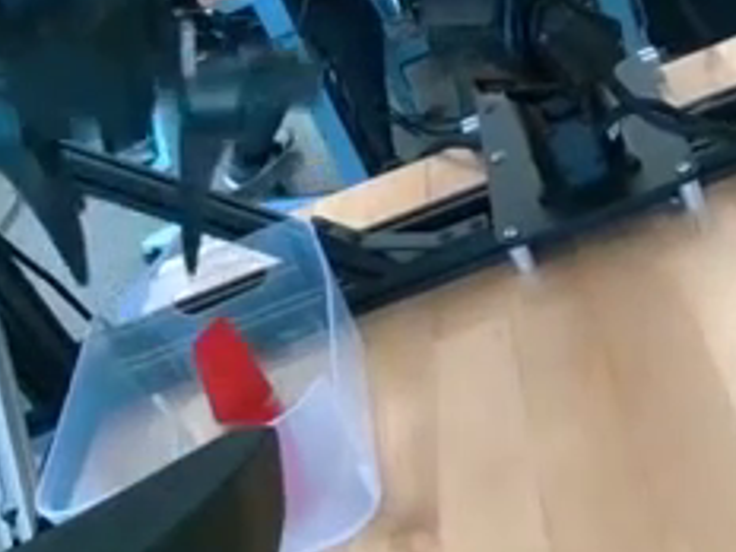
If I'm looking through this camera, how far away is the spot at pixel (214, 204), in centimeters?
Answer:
61.5
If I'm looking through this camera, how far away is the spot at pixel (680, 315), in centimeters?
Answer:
50.1
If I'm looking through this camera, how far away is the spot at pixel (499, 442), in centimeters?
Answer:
48.5
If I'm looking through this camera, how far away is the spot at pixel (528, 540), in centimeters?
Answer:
42.6
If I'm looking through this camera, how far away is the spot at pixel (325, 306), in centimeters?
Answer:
61.9
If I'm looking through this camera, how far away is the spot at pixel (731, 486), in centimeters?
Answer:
39.8
